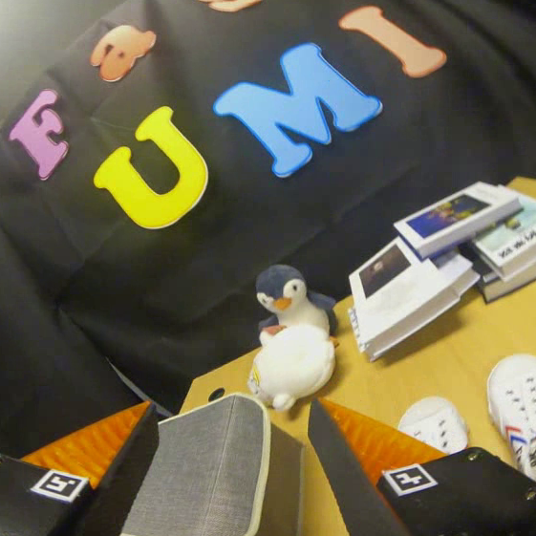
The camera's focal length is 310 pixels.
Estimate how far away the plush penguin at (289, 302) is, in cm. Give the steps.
Real size ~ 14.4 cm
Edge pixels: (262, 305), (333, 299)
Apparent size = sqrt((333 - 262)**2 + (305 - 299)**2) = 71 px
Distance from the camera = focal length * real size / apparent size = 310 * 14.4 / 71 = 62.9 cm
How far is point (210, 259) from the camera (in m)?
0.872
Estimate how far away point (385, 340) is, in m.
0.429
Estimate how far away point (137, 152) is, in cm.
79.1
